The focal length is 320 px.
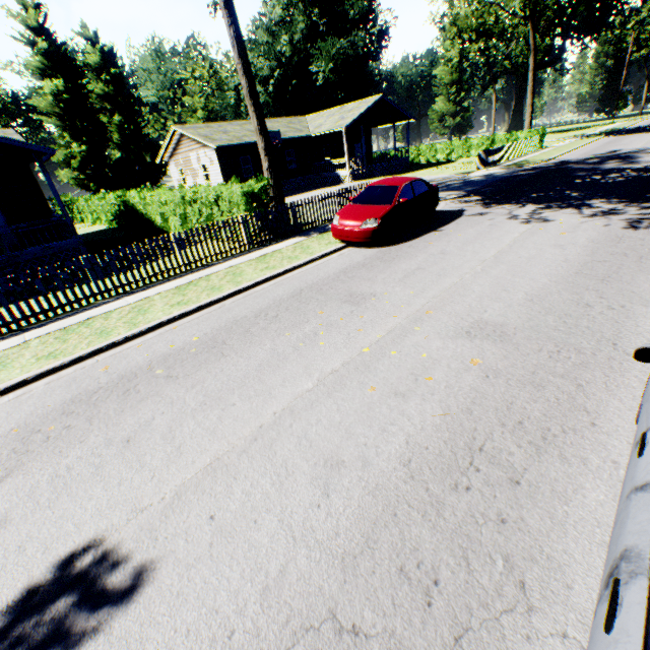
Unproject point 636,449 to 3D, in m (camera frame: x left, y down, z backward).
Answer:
(-1.98, 0.79, -2.07)

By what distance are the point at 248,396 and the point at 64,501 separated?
2184 mm

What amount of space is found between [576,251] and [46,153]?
1943cm

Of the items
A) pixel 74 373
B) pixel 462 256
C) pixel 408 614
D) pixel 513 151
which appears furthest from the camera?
pixel 513 151

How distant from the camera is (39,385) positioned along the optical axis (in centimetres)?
569

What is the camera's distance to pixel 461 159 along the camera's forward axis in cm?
3516

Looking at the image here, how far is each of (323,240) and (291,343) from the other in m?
6.84

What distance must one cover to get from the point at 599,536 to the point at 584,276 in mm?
5446

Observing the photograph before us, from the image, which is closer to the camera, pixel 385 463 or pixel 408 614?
pixel 408 614

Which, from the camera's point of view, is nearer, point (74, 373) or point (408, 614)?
point (408, 614)

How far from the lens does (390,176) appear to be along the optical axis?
3058cm

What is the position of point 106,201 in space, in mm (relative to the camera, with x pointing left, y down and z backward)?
(16941, -9552, -25156)

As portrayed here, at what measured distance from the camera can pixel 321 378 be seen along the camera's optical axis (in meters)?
4.65

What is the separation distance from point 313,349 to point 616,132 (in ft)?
170

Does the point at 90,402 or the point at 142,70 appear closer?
the point at 90,402

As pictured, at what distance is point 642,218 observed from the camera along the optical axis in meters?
8.84

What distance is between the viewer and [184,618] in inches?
93.3

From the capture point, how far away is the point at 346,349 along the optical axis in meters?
5.21

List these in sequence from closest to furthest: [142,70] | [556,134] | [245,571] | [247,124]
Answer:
[245,571] < [247,124] < [556,134] < [142,70]

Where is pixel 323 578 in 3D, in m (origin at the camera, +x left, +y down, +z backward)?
(0.01, 1.92, -2.46)

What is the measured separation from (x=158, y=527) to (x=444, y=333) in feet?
14.6

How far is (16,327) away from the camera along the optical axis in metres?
8.48

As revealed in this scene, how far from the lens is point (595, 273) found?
20.7 feet
